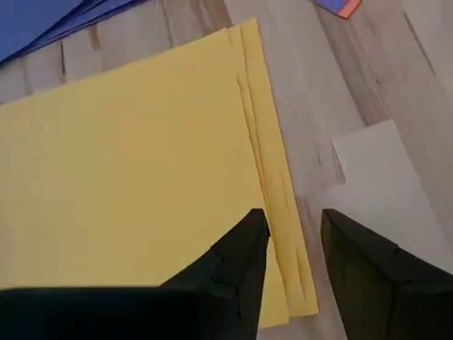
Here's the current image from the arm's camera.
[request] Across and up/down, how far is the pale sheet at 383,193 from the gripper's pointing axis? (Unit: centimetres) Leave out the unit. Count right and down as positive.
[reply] (+6.6, +3.0)
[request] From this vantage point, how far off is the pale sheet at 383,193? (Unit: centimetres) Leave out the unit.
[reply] 20.3
